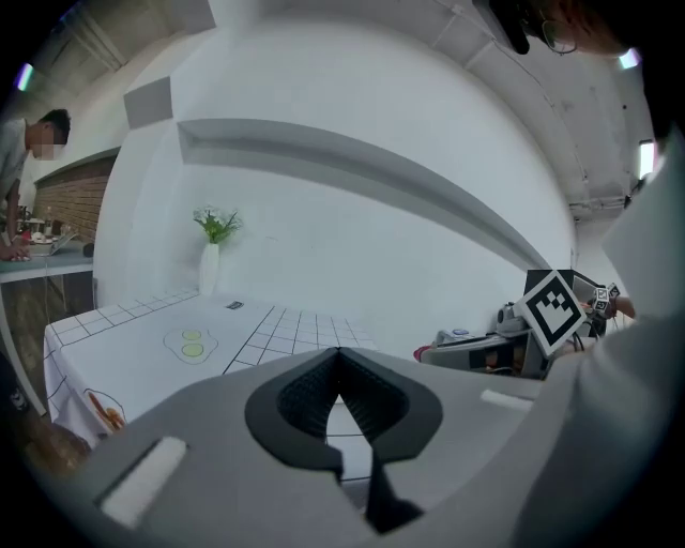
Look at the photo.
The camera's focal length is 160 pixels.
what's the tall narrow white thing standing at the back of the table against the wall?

a vase

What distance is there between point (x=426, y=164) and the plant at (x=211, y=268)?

38.3 inches.

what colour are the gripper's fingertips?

The gripper's fingertips are dark grey, almost black.

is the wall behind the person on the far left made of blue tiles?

no, it's brown brick

